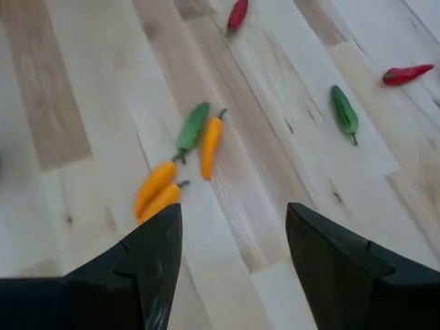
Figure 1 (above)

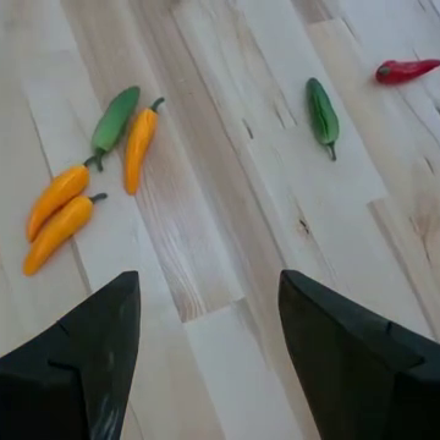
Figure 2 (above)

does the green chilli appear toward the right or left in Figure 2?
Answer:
left
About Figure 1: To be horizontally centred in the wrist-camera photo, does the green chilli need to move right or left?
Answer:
left
